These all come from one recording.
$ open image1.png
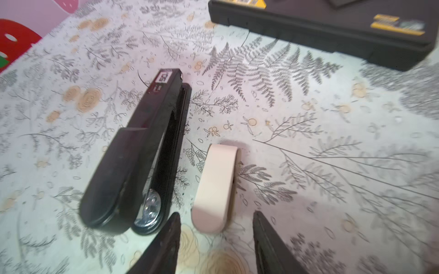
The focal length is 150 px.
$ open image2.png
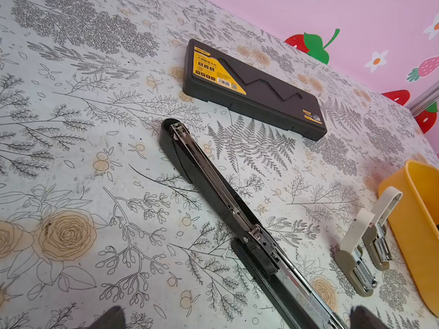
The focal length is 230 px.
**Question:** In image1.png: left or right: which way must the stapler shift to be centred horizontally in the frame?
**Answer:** right

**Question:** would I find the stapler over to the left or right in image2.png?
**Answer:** right

